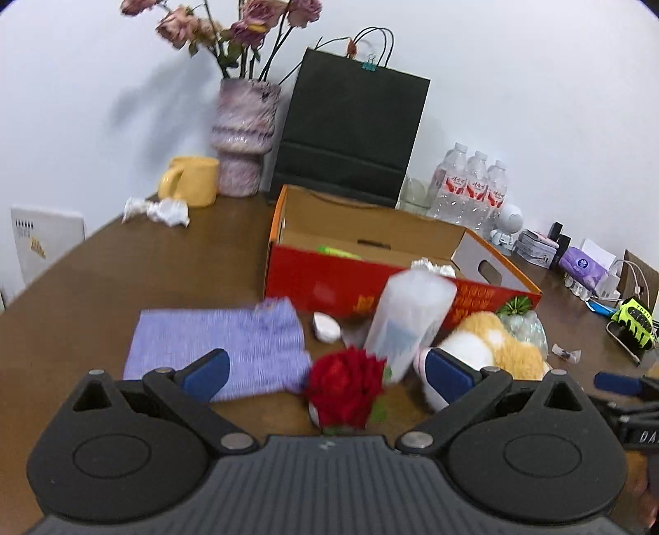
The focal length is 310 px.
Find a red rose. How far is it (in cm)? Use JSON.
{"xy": [344, 387], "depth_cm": 18.0}
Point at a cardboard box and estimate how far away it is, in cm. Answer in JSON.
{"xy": [337, 287], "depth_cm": 28.5}
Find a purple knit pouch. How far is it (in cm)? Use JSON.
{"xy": [262, 338], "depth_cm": 23.1}
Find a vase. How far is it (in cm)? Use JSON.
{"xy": [243, 129], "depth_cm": 52.0}
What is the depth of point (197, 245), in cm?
38.2
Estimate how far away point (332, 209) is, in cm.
48.1
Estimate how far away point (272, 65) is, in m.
0.57
